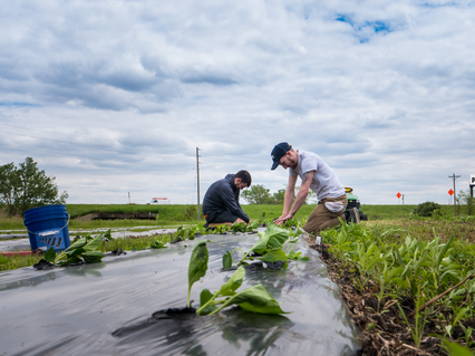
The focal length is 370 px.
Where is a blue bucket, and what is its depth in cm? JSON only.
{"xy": [48, 227], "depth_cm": 295.0}
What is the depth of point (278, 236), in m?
1.28
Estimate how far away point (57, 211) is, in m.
2.97
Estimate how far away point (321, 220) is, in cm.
354.8
